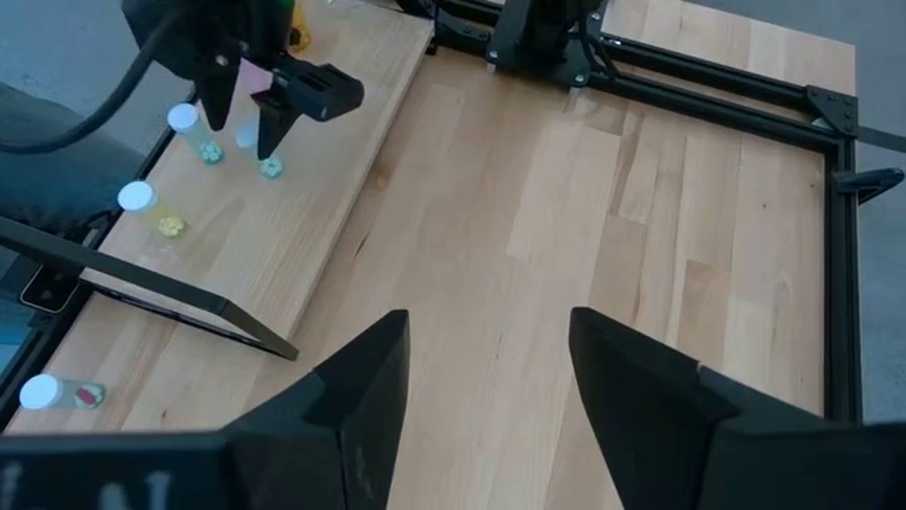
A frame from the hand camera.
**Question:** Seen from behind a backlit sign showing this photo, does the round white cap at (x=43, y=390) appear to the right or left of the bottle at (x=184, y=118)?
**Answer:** right

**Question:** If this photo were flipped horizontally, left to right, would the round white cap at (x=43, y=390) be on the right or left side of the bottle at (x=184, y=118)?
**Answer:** right

